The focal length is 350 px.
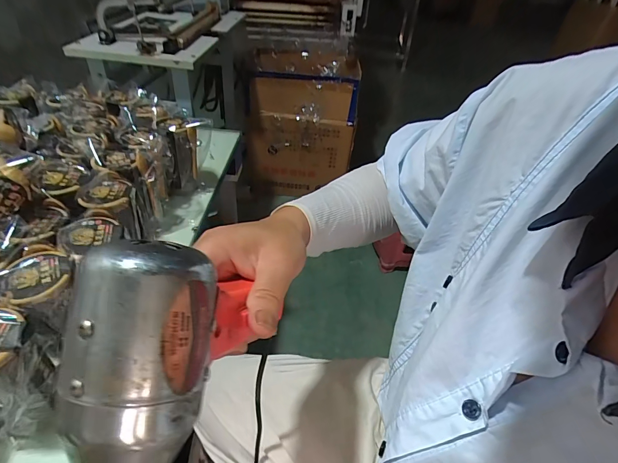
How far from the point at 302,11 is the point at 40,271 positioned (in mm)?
1493

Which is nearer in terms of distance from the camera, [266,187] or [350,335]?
[350,335]

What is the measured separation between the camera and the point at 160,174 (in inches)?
23.48

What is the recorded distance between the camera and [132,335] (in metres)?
0.129

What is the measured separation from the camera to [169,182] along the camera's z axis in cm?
65.3

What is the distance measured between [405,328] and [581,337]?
165mm

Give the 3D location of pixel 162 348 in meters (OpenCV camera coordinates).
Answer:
(-0.055, 0.044, 0.133)

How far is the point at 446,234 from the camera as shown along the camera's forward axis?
0.961 feet

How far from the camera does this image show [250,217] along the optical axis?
174.0 cm

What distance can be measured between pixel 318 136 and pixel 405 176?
4.132ft

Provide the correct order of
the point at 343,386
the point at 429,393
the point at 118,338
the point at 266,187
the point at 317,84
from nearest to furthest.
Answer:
the point at 118,338 < the point at 429,393 < the point at 343,386 < the point at 317,84 < the point at 266,187

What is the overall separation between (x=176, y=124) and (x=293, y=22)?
1.159m

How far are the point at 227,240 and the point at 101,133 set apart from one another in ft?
1.559

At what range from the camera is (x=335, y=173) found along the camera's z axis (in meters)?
1.656

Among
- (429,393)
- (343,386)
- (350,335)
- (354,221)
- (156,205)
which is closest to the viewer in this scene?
(429,393)

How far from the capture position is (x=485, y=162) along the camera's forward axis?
0.255 m

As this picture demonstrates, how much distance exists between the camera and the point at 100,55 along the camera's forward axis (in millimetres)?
815

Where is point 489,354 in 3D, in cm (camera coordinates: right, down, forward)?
(11.5, 7.9, 22.7)

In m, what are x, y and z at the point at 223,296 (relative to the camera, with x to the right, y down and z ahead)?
(-0.046, 0.035, 0.191)

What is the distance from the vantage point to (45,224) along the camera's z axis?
0.407 meters

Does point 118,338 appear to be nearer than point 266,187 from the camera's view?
Yes

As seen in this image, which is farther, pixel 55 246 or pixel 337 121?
pixel 337 121

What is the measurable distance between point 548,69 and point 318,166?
4.660ft
